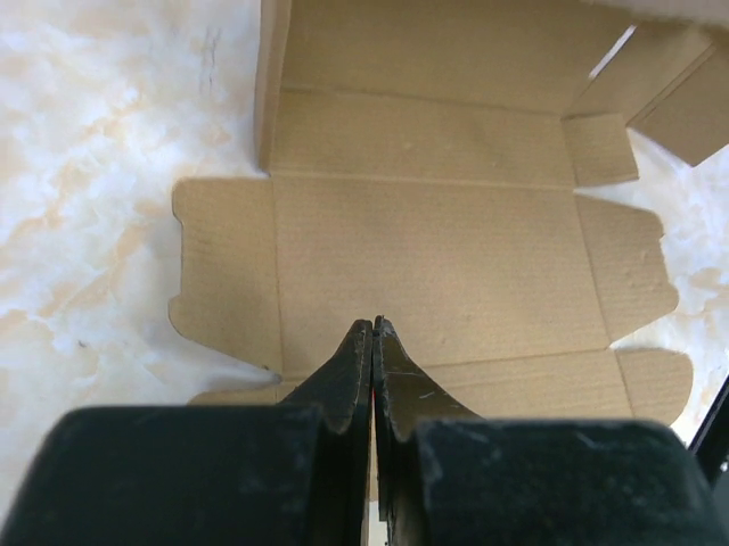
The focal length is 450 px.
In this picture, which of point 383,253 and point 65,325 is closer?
point 65,325

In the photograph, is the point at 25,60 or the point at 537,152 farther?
the point at 537,152

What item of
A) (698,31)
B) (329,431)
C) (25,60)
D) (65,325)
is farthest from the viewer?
(698,31)

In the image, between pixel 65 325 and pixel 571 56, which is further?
pixel 571 56

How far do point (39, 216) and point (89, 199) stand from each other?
0.72 inches

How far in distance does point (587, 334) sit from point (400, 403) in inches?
7.33

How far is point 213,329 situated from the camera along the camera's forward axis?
17.6 cm

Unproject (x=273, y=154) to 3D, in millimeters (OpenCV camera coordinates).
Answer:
(-44, -55, 205)

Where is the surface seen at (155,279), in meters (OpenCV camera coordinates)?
(-0.086, 0.002, 0.177)

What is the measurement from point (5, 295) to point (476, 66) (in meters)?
0.226

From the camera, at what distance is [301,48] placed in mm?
197

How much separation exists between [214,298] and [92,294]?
0.045m

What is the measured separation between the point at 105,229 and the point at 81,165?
0.097 feet

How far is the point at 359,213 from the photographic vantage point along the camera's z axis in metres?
0.211

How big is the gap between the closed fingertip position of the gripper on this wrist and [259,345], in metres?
0.056

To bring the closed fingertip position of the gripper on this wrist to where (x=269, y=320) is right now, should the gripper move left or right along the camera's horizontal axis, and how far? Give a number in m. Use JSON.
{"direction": "left", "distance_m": 0.043}

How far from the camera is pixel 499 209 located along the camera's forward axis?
23.5 centimetres

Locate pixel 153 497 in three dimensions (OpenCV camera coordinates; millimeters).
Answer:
(-15, 15, 30)

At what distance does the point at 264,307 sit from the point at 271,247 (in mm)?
27

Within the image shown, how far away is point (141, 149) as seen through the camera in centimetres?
18.9

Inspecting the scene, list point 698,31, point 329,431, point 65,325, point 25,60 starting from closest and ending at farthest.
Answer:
point 329,431 → point 65,325 → point 25,60 → point 698,31

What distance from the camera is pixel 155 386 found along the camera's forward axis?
16.6 centimetres

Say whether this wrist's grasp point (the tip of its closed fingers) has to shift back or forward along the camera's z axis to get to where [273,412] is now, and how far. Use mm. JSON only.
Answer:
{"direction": "back", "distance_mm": 115}

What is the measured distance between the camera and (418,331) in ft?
0.665

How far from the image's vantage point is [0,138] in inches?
6.83

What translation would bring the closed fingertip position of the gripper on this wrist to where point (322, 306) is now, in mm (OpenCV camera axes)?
(-21, -5, 44)

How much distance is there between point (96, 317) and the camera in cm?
16.7
